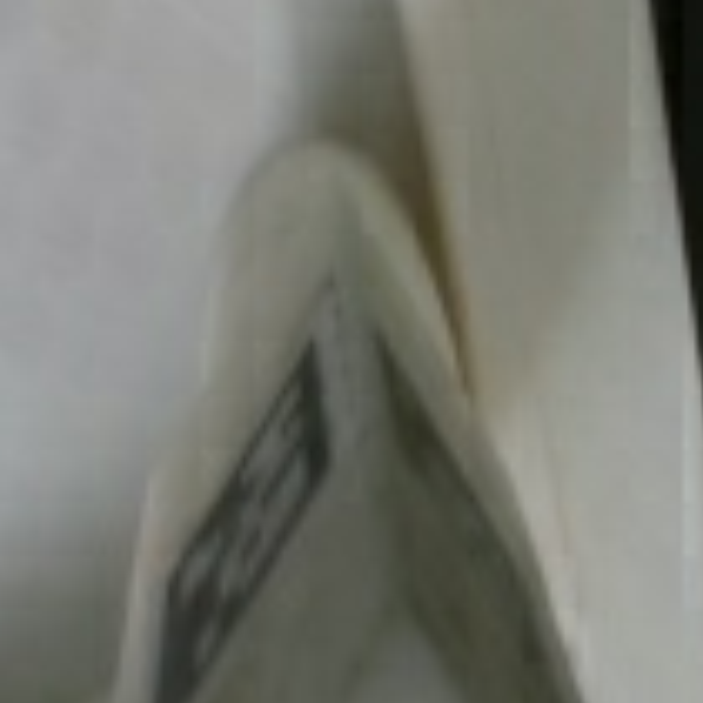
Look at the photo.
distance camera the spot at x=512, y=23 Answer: 12.5cm
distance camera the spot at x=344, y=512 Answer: 7.8cm
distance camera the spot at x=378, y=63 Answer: 15.1cm
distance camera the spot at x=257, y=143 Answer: 15.1cm
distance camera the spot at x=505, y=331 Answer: 13.2cm
